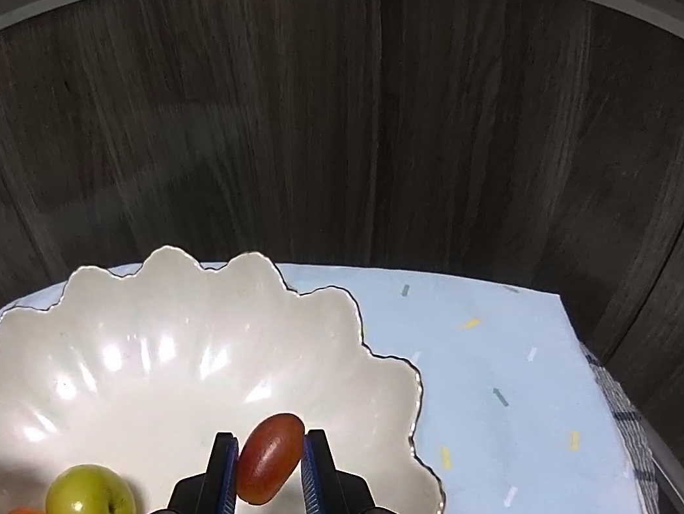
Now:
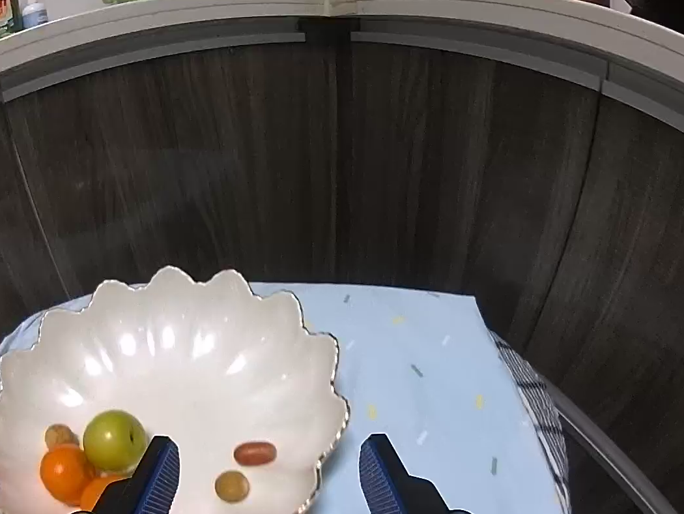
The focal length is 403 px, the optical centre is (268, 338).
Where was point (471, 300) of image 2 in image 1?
[556, 299]
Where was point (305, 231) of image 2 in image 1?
[340, 198]
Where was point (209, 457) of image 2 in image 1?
out of view
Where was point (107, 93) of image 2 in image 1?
[93, 27]
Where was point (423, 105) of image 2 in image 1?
[498, 52]
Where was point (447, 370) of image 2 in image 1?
[536, 396]
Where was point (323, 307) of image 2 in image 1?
[374, 301]
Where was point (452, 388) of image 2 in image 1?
[543, 423]
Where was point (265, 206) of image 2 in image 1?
[294, 167]
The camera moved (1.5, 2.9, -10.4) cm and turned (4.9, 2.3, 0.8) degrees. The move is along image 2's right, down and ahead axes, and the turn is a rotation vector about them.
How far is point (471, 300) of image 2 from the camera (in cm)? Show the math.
Match in image 1: (556, 299)
Lens distortion: too large to triangulate
Estimated depth ≈ 39.5 cm
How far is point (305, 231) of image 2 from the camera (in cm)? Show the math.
Match in image 1: (340, 198)
Lens distortion: too large to triangulate
Estimated depth ≈ 64.2 cm
